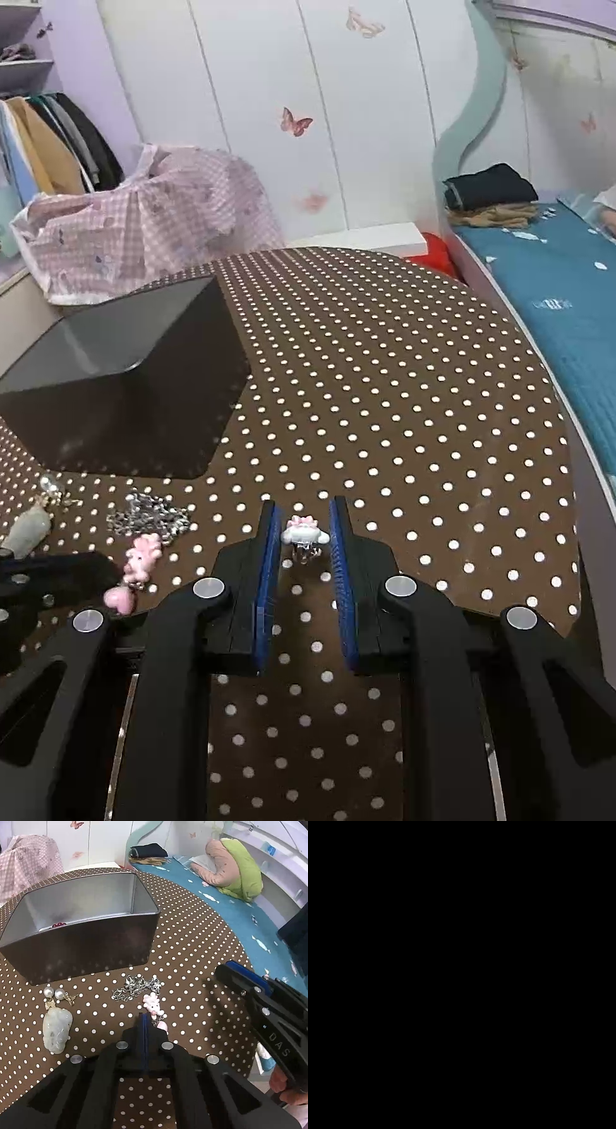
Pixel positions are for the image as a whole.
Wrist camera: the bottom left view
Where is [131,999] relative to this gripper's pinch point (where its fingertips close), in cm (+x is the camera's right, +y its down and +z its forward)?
(-1.4, -1.5, 1.0)

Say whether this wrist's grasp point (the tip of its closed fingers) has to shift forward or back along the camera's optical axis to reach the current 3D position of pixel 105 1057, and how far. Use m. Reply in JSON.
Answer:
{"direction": "back", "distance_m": 0.065}

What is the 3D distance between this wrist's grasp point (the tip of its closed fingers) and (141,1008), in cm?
1.1

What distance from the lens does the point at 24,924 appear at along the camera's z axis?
0.11m

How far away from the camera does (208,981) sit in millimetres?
168

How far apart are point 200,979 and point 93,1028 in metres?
0.13

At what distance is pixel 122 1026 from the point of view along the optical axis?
0.410 feet

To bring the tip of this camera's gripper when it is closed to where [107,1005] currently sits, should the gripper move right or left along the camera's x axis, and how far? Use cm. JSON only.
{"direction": "left", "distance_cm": 3.6}

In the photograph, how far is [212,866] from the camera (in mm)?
1008

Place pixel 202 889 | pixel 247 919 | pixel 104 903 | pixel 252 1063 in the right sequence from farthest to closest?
pixel 202 889
pixel 247 919
pixel 104 903
pixel 252 1063

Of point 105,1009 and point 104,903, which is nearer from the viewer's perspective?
point 105,1009

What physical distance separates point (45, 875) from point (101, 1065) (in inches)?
46.99

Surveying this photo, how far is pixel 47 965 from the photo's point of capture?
10.8 centimetres

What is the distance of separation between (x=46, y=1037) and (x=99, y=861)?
63.97 inches

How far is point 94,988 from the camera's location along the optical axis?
13.8 centimetres

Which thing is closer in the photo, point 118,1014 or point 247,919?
point 118,1014

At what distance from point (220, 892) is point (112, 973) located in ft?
4.36

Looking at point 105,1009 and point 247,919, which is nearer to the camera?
point 105,1009

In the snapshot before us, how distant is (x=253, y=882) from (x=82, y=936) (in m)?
1.47

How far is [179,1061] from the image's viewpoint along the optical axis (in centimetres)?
6.4

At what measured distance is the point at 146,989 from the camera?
0.483 ft

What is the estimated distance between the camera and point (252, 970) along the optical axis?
0.19m

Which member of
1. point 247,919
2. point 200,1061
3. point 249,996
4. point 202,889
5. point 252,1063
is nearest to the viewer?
point 200,1061

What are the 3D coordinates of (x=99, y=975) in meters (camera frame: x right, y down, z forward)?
(-0.056, 0.000, 0.146)

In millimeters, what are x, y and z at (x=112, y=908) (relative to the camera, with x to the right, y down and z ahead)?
(-57, -94, 184)

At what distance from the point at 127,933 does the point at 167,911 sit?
0.460ft

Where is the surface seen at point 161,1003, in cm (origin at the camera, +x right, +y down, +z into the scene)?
(0.8, 2.8, 14.4)
